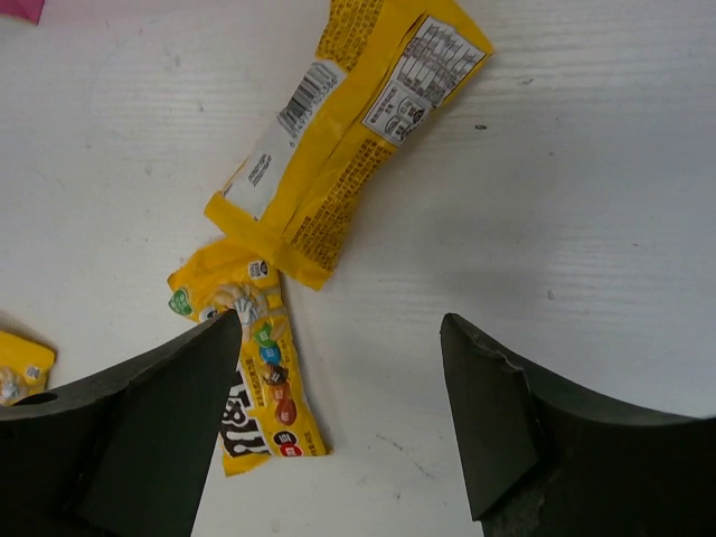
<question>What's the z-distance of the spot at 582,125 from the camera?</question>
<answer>0.156 metres.</answer>
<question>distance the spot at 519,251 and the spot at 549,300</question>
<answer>0.024 metres.</answer>
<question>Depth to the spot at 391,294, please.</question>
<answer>0.202 metres.</answer>
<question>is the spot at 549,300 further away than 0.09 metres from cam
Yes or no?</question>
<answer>Yes.</answer>
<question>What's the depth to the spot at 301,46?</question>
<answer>0.178 metres.</answer>
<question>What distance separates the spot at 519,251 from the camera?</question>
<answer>0.177 metres.</answer>
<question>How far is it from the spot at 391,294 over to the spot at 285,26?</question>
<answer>0.122 metres.</answer>
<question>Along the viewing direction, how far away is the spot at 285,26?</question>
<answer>0.178 metres.</answer>
